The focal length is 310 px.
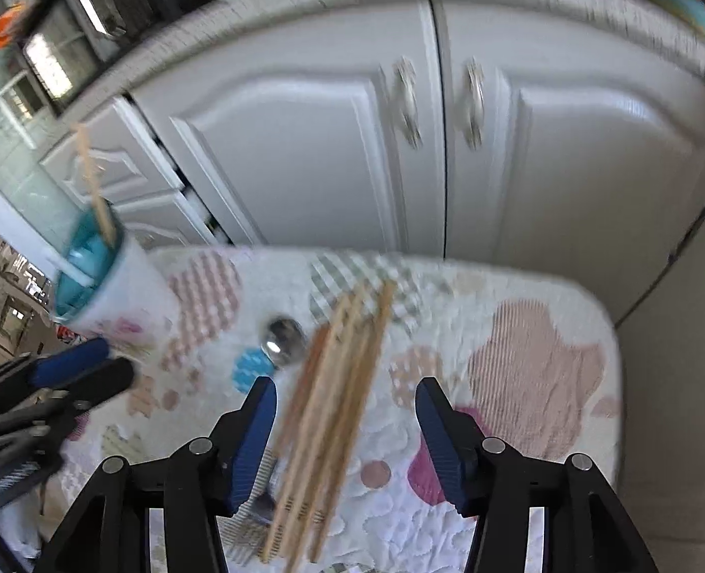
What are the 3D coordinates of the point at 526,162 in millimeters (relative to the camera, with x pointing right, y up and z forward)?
(215, 155, 323)

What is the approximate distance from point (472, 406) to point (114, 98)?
0.60 meters

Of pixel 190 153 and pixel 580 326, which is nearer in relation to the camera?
pixel 580 326

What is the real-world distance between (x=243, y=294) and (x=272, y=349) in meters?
0.07

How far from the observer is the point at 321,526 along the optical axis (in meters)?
0.17

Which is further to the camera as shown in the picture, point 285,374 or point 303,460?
point 285,374

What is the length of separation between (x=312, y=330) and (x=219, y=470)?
20.2 cm

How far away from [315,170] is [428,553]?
45.6cm

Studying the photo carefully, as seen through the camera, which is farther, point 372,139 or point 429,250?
point 429,250

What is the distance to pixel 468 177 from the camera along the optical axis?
1.224ft

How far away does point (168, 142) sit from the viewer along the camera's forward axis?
1.357ft

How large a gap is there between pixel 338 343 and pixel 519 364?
0.15m

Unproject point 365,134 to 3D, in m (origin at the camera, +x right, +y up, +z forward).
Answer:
(0.018, 0.189, 0.358)

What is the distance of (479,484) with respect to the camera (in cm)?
6.2

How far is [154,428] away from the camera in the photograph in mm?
237

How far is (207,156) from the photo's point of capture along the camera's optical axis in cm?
43.7

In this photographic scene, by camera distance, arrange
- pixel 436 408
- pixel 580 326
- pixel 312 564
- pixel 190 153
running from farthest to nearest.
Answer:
1. pixel 190 153
2. pixel 580 326
3. pixel 312 564
4. pixel 436 408

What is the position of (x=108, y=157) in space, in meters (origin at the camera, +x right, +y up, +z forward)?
(-0.458, 0.256, 0.422)

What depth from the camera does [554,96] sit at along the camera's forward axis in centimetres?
23.6

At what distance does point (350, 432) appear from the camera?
21.0cm

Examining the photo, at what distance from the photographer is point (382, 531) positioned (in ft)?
0.54

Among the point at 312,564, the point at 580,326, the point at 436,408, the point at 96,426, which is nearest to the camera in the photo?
the point at 436,408

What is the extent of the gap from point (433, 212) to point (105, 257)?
43.2cm
